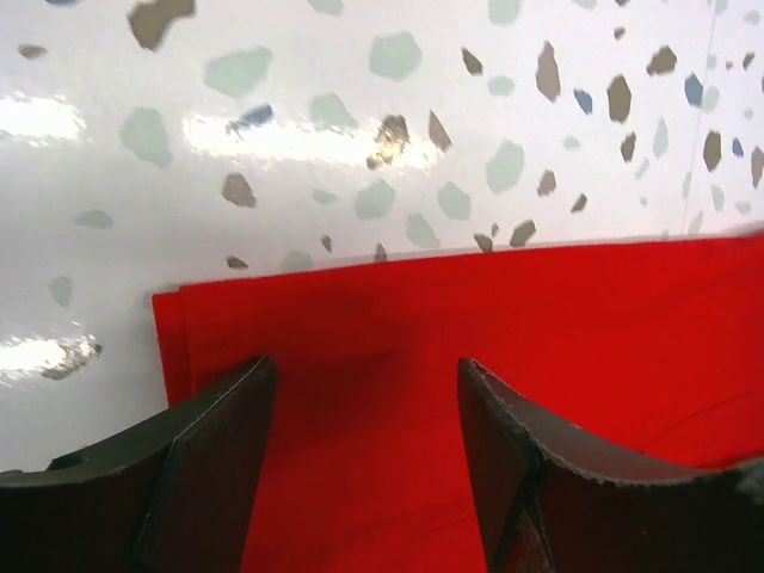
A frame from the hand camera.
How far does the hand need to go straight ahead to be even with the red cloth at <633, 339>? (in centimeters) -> approximately 4.9 cm
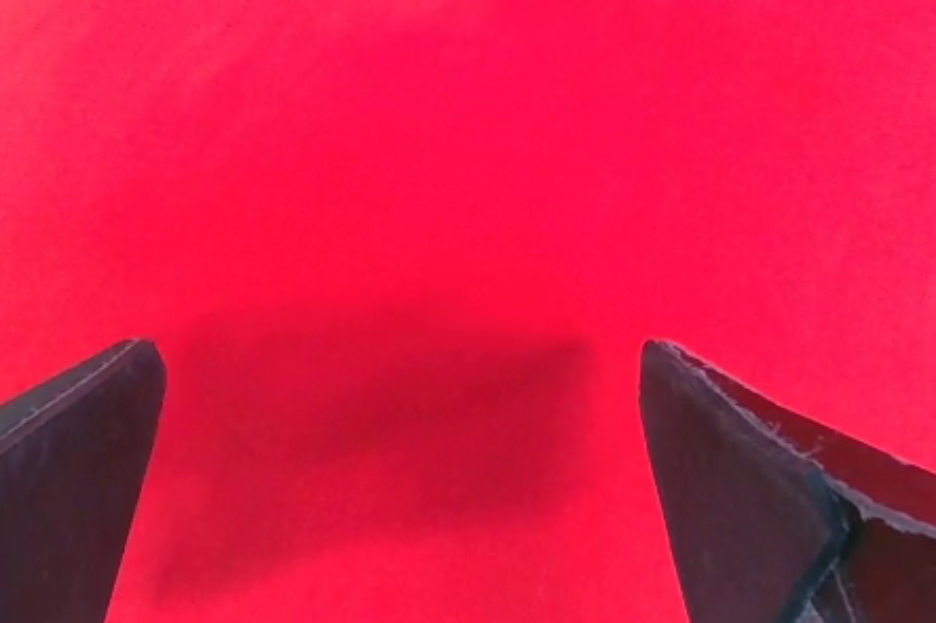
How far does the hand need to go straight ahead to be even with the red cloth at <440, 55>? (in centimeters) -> approximately 5.8 cm
